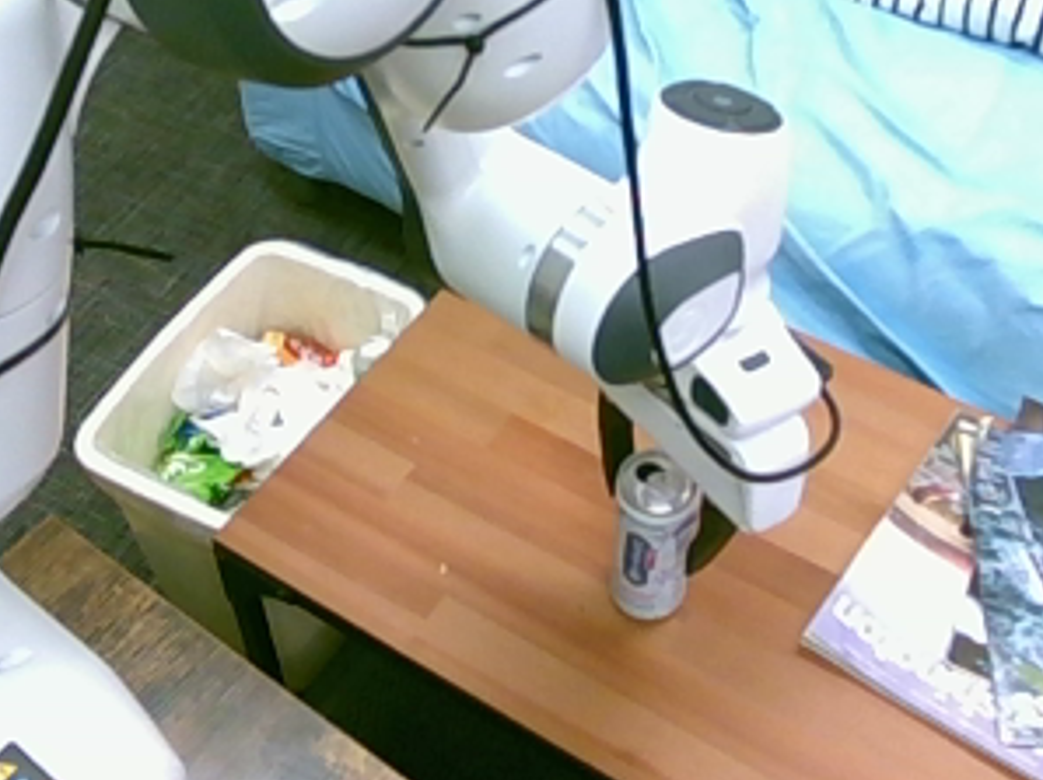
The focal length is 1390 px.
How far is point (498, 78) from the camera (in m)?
0.523
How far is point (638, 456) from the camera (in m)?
0.976
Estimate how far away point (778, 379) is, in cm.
79.8
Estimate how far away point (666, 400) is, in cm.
87.3
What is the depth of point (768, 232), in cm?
76.6
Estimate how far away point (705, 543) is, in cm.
90.5
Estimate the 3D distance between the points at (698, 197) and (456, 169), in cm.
12.6
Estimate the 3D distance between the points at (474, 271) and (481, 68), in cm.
24.1
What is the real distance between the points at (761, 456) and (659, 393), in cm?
9.7
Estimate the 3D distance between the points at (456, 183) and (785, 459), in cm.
25.6
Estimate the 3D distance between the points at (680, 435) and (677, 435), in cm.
0.4
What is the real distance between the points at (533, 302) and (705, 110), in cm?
13.5
